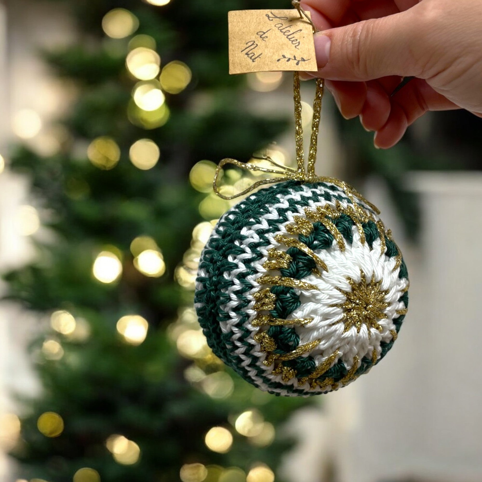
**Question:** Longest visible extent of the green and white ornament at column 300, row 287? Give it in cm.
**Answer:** 11.0 cm

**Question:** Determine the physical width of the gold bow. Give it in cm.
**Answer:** 5.8 cm

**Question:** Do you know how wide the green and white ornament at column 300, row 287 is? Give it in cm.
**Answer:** 7.5 cm

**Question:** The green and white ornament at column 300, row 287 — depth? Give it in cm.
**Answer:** 30.9 cm

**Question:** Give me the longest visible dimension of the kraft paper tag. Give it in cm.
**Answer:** 3.1 cm

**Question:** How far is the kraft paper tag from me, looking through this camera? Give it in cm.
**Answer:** 32.5 cm

